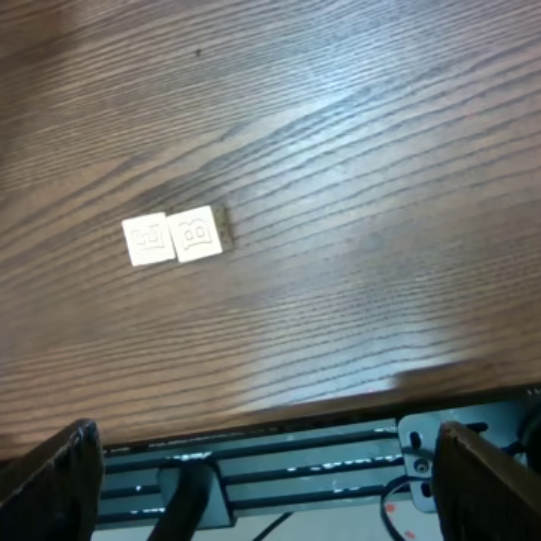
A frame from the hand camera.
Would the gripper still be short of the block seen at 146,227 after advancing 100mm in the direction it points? Yep
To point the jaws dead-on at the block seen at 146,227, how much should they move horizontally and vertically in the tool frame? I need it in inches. Left 3.0in; down 1.3in
